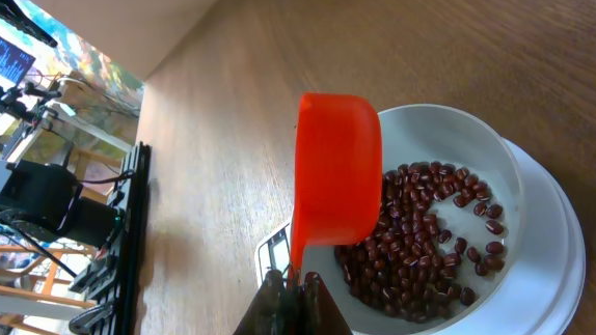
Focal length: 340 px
Q1. From the bowl @ (481,244), how far is the scoop @ (334,176) in millimeters? Reply in plain English.
A1. approx 114 mm

Q2. Tell me the distance from the camera to the bowl @ (481,244). Measure in millimeters. Reply in plain English.
A2. I'd say 169 mm.

Q3. Depth of pixel (138,63) minus depth of the beans @ (427,238) in millimeters? Reply in plain English.
A3. It's 723 mm deeper.

Q4. Check whether pixel (140,272) lies at a greater depth than the scoop @ (334,176). Write 1 for yes and 0 for no.
A4. 1

Q5. Camera distance of pixel (283,252) in millimeters? Reply in plain English.
A5. It's 285 mm away.

